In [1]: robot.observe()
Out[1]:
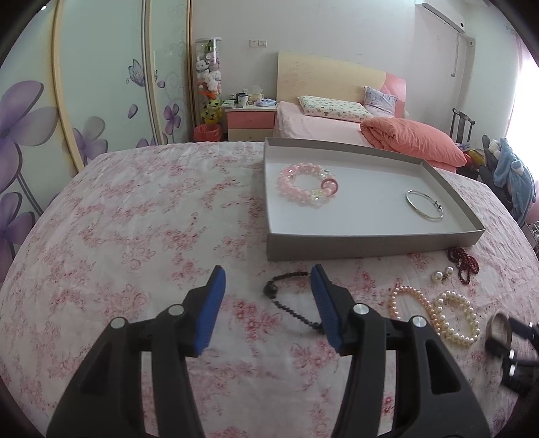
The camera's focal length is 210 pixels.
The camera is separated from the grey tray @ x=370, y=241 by 167 millimeters.
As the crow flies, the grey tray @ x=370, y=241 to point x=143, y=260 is 214 millimeters.
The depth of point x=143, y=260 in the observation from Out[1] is 173 millimeters.
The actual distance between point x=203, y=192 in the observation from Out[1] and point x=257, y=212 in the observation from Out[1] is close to 80 millimeters.
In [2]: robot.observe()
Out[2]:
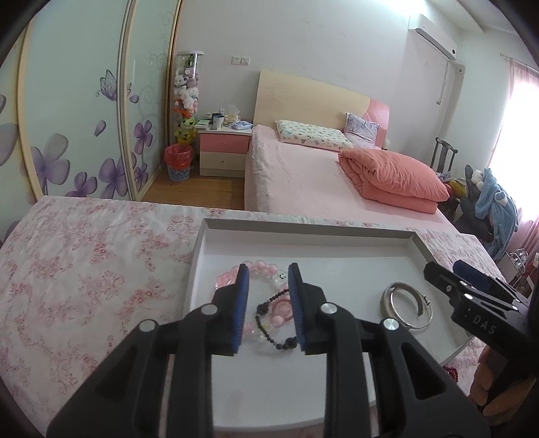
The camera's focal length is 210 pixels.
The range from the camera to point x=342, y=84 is 1705 millimeters.
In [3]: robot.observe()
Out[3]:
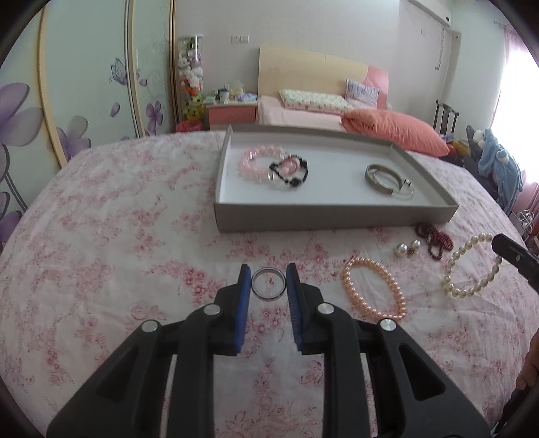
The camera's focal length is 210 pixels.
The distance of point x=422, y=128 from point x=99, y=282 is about 1610 millimeters.
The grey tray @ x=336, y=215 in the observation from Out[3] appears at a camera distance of 188 millimeters.
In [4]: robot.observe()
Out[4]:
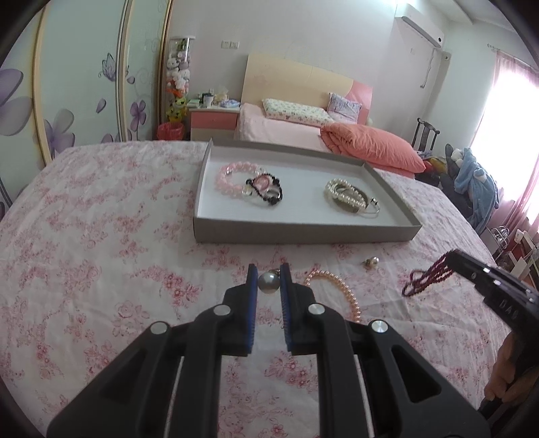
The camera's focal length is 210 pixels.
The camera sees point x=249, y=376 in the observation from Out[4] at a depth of 123 millimeters.
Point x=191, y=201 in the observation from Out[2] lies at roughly 1540 millimeters from the camera.
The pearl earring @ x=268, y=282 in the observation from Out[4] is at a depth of 118 millimeters.
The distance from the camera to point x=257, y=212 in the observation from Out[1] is 231 millimeters.
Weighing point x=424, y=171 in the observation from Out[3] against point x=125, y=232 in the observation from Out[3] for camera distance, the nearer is point x=125, y=232 in the observation from Out[3].
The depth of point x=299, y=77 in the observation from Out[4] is 1762 millimeters.
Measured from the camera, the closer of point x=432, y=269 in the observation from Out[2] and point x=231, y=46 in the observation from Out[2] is point x=432, y=269 in the observation from Out[2].
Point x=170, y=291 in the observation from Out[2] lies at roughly 182 millimeters from the camera.
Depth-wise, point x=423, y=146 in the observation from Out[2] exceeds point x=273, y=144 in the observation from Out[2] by 661 millimeters.
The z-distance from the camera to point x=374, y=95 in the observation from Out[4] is 1985 millimeters.
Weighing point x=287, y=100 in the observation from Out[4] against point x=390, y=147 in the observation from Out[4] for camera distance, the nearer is point x=390, y=147 in the observation from Out[4].
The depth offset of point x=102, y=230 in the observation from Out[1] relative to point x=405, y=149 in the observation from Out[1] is -758 millimeters.
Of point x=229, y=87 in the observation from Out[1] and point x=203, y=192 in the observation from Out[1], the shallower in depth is point x=203, y=192 in the observation from Out[1].
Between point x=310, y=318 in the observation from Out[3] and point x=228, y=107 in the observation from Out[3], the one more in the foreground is point x=310, y=318 in the observation from Out[3].
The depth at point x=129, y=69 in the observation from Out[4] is 919 millimeters.
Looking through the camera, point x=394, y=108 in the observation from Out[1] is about 1717 millimeters away.
